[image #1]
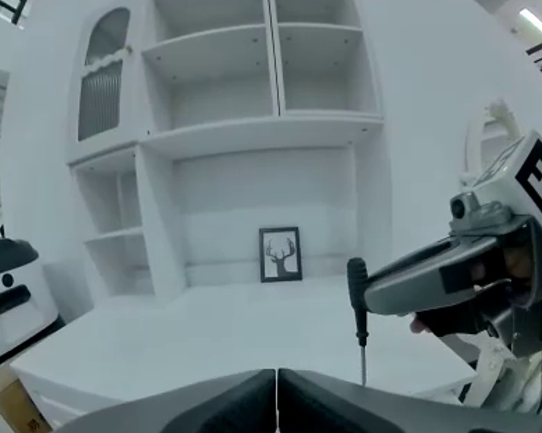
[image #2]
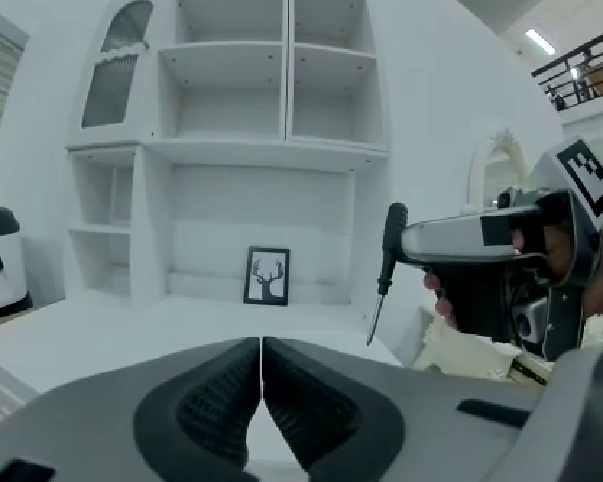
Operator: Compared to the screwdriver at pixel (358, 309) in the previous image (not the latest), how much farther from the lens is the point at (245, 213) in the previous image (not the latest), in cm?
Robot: 69.6
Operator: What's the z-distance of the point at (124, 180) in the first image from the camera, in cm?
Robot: 83.2
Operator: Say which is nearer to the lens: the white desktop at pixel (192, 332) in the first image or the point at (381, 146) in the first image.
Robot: white desktop at pixel (192, 332) in the first image
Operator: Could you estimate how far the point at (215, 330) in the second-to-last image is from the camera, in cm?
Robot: 45.4
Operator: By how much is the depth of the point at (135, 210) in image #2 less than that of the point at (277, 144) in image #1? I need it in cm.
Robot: 28.2
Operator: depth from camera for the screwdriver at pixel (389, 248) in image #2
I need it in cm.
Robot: 16.8
